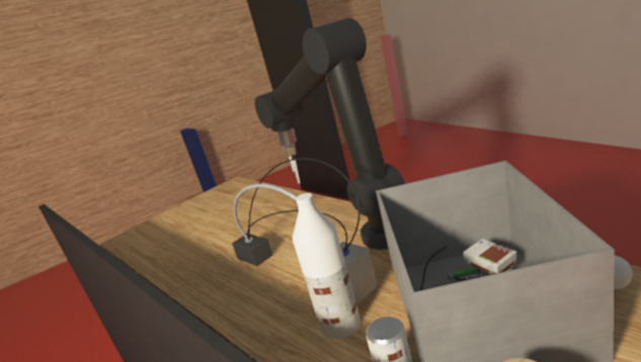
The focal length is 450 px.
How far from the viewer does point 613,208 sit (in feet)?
7.533

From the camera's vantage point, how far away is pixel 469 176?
101.5cm

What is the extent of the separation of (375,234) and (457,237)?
0.776ft

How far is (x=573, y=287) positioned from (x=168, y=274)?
3.659 ft

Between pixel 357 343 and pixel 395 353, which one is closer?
pixel 395 353

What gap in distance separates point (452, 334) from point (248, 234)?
75.7 centimetres

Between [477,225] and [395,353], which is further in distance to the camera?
[477,225]

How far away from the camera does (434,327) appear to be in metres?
0.680

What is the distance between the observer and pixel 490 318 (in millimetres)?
676

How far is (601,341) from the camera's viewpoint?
0.697m

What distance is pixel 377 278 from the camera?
3.593 feet

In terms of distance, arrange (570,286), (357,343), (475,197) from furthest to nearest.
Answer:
(475,197) → (357,343) → (570,286)

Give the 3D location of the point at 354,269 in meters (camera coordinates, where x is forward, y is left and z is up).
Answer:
(1.001, -0.077, -0.197)

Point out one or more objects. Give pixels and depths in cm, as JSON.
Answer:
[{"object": "bottle", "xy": [325, 271], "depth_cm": 87.4}, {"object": "box", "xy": [489, 257], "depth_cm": 94.4}, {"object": "can", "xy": [391, 355], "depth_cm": 73.1}]

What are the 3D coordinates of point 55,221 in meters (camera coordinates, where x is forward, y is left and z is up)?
(1.447, 0.823, -0.129)

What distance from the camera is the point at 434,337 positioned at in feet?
2.254

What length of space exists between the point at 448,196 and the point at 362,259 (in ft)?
0.806

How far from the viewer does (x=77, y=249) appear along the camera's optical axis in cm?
133.8
